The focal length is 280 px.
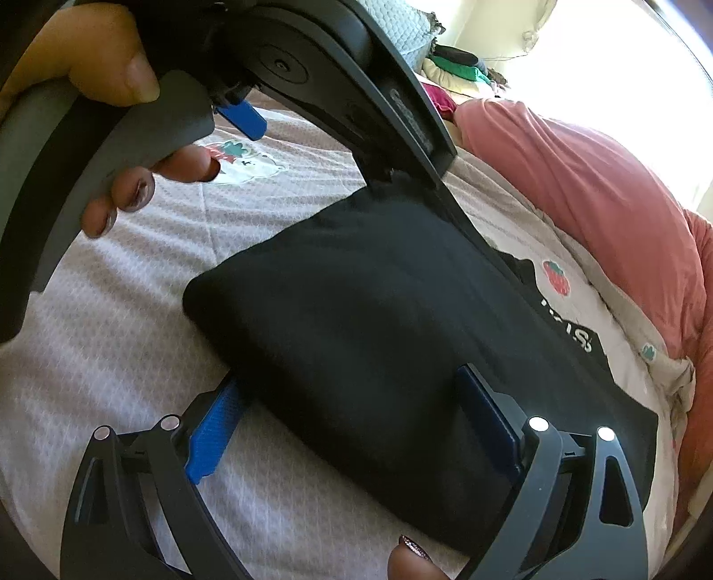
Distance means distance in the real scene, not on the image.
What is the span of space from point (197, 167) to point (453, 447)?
0.150m

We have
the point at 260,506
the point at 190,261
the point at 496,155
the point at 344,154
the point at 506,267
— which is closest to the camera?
the point at 260,506

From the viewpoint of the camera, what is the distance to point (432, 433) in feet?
0.315

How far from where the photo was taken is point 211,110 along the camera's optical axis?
71 mm

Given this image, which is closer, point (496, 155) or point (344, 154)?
point (344, 154)

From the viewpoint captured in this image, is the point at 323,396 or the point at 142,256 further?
the point at 142,256

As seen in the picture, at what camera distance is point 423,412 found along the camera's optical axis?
0.100m

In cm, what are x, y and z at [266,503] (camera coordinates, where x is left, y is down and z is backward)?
(3.2, 7.5, -7.3)

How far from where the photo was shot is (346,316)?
4.47 inches

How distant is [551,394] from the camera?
0.443 ft

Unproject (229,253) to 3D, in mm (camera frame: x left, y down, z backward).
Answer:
(69, -22, -139)

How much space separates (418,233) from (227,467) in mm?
169

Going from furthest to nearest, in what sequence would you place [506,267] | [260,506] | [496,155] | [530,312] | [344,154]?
[496,155]
[344,154]
[506,267]
[530,312]
[260,506]

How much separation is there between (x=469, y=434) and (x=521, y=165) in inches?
19.22

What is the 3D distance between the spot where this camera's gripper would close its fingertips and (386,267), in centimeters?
5.4

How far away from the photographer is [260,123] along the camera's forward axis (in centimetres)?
16.3

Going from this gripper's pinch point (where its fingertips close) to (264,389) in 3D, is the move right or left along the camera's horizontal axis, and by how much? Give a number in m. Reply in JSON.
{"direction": "left", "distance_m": 0.035}

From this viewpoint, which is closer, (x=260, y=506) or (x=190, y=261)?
(x=260, y=506)

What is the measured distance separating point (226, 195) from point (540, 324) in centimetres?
26.0

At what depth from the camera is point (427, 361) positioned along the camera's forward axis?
0.374ft

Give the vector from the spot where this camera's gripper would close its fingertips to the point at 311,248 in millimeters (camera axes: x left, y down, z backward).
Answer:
(23, -59, -6)

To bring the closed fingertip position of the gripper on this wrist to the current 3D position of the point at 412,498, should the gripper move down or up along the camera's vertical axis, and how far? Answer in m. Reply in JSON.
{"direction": "down", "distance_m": 0.044}

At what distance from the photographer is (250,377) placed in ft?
0.315

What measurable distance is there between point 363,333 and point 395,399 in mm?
30

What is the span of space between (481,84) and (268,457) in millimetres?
1975

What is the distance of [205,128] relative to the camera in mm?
75

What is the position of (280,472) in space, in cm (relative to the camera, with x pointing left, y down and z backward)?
(2.8, 6.7, -8.3)
